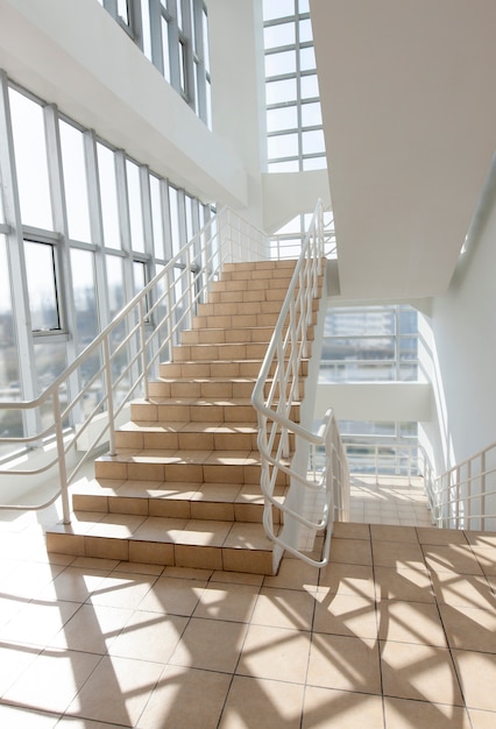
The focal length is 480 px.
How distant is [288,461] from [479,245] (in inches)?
134

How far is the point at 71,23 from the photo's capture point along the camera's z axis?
4.06 meters

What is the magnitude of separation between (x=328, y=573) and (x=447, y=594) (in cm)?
59

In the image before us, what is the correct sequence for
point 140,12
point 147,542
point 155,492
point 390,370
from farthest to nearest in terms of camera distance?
point 390,370 → point 140,12 → point 155,492 → point 147,542

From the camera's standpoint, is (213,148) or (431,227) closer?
(431,227)

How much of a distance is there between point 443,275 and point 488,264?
1.04 meters

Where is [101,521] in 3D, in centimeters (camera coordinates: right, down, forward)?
(-94, 101, 309)

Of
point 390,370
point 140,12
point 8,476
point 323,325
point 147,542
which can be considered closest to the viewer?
point 147,542

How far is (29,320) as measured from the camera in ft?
15.5

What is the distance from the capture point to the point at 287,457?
3.28m

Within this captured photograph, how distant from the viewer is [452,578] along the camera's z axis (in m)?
2.50

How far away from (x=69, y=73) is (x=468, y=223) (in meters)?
3.88

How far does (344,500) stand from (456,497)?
1324 millimetres

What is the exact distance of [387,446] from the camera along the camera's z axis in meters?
11.6

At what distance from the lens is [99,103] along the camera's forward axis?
495 cm

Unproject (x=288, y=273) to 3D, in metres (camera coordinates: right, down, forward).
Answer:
(0.52, -1.19, 6.25)

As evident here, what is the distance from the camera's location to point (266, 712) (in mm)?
1734

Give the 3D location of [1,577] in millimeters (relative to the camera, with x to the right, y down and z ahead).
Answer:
(-1360, 1173, 2652)

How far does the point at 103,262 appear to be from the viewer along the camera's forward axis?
236 inches

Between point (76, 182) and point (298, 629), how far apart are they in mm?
5356

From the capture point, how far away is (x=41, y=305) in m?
5.10

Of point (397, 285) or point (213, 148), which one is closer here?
point (397, 285)
